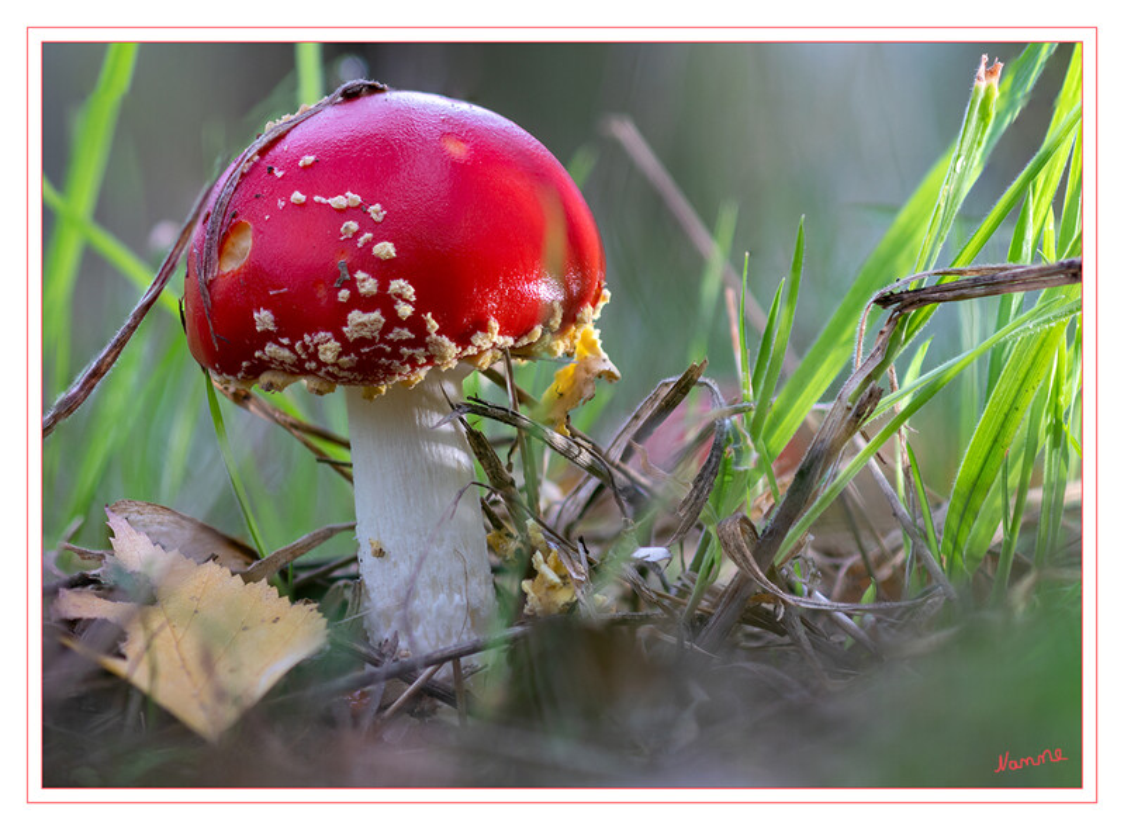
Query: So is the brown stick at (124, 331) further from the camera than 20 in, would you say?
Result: No
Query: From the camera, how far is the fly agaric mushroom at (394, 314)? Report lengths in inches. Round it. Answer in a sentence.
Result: The camera sees the fly agaric mushroom at (394, 314) at a depth of 7 in.
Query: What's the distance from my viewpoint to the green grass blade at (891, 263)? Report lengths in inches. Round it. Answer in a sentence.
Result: The depth of the green grass blade at (891, 263) is 8 in.
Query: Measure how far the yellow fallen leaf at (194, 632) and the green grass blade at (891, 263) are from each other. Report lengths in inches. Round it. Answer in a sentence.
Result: Measured point to point, the yellow fallen leaf at (194, 632) and the green grass blade at (891, 263) are 5 in apart.
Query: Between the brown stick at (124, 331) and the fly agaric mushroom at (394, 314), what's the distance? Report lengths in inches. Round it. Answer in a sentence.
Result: The 3D distance between the brown stick at (124, 331) and the fly agaric mushroom at (394, 314) comes to 2 in.
